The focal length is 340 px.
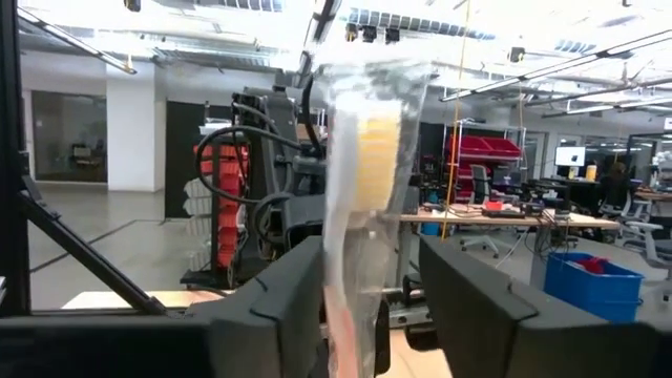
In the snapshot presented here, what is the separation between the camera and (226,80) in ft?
16.975

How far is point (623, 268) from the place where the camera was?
2.555 metres

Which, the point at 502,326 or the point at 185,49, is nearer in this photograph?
the point at 502,326

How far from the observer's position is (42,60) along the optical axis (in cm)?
482.2

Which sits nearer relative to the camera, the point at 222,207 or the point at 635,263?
the point at 222,207

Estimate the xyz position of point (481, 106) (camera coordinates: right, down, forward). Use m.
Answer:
(2.228, -1.300, 5.231)

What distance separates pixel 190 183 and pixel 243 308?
2.734 m

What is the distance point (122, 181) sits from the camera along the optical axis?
5104 millimetres

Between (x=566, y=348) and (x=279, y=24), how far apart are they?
4.737 metres

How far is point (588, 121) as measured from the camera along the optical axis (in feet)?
16.289

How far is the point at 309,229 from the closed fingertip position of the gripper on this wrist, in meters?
0.129

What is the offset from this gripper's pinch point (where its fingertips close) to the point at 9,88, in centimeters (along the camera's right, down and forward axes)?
(-47.9, -16.4, 37.1)

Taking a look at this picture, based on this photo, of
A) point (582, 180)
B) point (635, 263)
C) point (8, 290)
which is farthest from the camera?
point (582, 180)

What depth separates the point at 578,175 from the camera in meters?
4.740

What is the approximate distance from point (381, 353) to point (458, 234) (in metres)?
4.854

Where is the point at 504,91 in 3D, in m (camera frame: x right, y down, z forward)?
(2.572, -1.520, 5.193)

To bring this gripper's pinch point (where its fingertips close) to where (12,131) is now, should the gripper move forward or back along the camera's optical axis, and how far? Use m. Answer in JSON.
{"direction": "forward", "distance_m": 0.376}

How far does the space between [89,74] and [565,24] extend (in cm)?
638.4

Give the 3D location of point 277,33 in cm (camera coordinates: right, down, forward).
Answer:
(-78.4, -205.5, 440.5)

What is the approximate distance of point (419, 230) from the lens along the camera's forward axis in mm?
4557

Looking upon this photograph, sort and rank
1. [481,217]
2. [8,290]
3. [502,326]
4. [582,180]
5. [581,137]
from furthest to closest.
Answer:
[581,137]
[582,180]
[481,217]
[8,290]
[502,326]

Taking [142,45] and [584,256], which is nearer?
[584,256]

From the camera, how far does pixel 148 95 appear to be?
5090 mm

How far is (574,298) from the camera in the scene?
2502 mm

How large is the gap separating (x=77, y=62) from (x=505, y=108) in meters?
6.454

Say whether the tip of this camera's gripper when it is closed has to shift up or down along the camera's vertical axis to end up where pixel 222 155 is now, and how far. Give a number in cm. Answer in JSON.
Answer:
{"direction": "up", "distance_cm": 28.2}

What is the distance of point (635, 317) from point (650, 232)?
0.911m
